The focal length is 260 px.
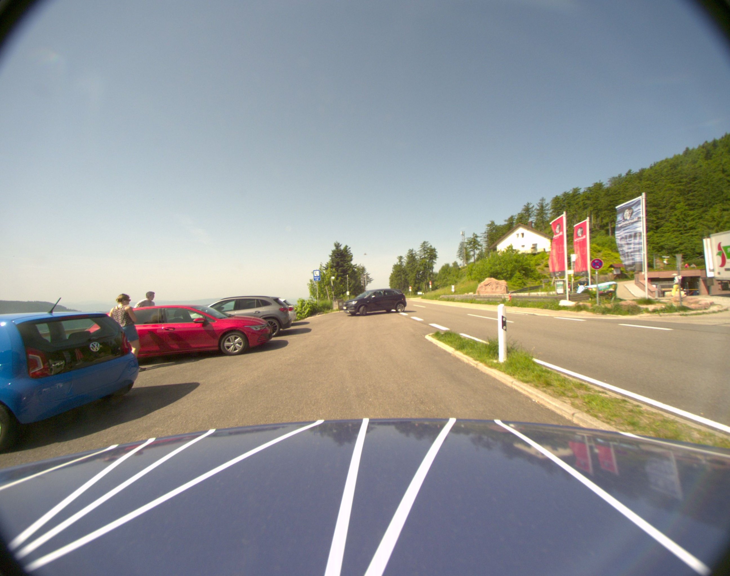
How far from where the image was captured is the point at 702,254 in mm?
15208

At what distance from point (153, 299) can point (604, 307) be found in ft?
64.6

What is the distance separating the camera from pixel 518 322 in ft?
39.5

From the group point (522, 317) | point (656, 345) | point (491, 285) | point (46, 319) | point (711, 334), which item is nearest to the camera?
point (46, 319)

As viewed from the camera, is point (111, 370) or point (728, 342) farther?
point (728, 342)

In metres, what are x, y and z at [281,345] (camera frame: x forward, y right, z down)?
(8.38, -2.78, 1.78)

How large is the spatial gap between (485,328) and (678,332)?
19.9ft

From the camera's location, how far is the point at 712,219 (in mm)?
64103

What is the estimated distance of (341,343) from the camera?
26.8 feet

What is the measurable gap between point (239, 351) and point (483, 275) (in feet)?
139

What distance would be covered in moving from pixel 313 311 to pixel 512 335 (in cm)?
1420

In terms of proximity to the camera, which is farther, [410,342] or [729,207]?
[729,207]

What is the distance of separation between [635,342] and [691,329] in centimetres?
437

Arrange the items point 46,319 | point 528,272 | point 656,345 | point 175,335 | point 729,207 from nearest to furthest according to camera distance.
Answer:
point 46,319 < point 175,335 < point 656,345 < point 528,272 < point 729,207

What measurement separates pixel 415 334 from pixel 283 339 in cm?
485

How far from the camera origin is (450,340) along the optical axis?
718 cm

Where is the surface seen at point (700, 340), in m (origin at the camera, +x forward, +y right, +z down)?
(7.52, 9.81, 1.45)

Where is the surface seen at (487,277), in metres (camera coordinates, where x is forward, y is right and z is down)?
(41.51, 19.63, -2.20)

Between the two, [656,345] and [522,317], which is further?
[522,317]

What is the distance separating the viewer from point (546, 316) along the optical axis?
47.7ft

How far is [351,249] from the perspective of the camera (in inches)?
2794

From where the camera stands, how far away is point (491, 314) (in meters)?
16.7

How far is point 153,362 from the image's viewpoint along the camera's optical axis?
619 cm
